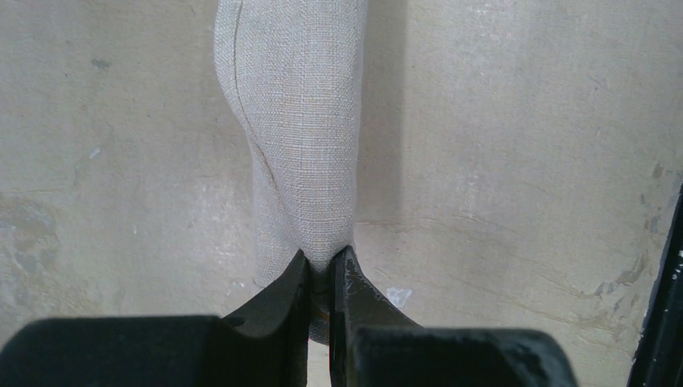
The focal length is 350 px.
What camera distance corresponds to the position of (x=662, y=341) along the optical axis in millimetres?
245

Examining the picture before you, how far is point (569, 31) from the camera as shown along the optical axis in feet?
0.667

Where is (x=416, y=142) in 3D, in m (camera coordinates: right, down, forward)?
(0.043, -0.034, 0.215)

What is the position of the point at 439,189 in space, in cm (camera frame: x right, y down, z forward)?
(5.9, -0.4, 22.1)

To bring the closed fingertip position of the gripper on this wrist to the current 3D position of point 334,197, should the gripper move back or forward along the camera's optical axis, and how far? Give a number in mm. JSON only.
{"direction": "back", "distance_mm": 19}

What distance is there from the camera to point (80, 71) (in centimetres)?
20.1

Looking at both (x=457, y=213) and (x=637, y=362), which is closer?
(x=457, y=213)

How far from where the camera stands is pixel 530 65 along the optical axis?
207mm

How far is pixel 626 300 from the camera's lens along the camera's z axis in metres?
0.241

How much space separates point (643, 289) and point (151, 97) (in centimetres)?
34.9

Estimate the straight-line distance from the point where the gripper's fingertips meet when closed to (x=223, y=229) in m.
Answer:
0.104

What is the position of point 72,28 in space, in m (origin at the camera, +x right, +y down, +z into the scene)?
(-0.157, -0.096, 0.196)

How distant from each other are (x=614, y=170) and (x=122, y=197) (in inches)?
12.44

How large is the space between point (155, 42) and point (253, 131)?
117mm

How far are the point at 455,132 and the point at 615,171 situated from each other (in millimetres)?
110

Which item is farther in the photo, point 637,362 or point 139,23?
point 637,362

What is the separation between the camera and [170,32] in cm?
19.8

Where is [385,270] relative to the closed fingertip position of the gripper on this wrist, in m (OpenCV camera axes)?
(0.034, 0.024, 0.084)

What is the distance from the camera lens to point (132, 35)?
0.648 ft

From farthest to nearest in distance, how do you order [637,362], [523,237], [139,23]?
[637,362] > [523,237] > [139,23]

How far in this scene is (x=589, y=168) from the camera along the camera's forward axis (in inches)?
8.70

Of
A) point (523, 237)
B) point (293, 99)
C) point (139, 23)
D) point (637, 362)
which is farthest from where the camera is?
point (637, 362)

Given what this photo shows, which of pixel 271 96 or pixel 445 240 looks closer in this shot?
pixel 271 96

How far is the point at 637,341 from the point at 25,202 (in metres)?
0.426

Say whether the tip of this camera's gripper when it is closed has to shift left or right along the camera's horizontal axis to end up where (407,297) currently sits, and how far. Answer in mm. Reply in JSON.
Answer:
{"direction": "right", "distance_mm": 50}

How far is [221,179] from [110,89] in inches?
3.24

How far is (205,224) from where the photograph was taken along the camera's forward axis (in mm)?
222
